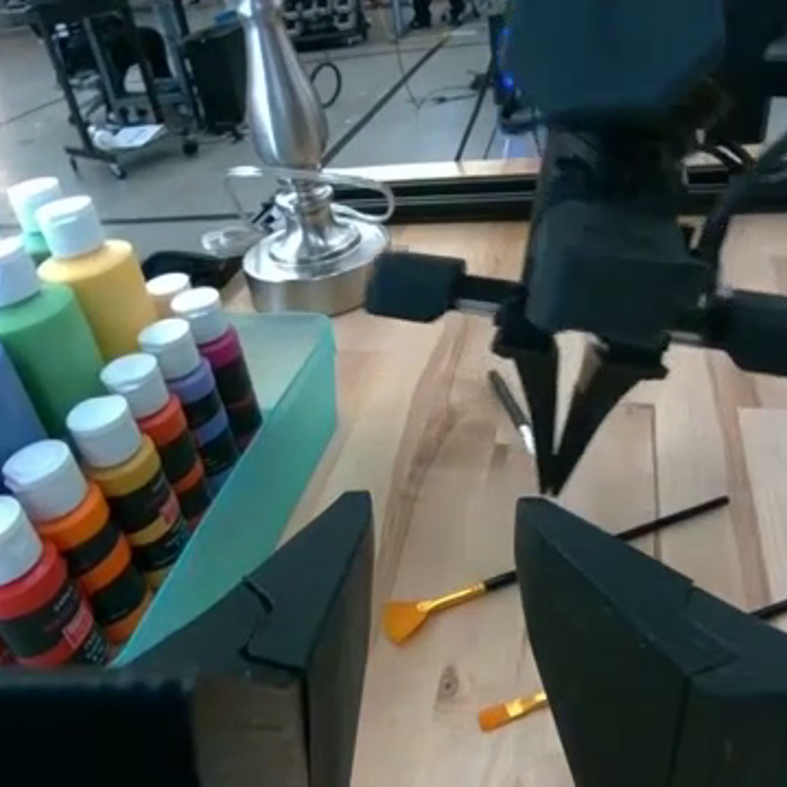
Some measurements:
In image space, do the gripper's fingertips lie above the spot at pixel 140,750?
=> yes
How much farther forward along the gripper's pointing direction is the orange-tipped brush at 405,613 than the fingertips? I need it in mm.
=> 170
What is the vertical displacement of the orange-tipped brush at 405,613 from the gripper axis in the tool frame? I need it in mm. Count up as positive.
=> -144
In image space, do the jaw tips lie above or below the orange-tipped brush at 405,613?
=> above
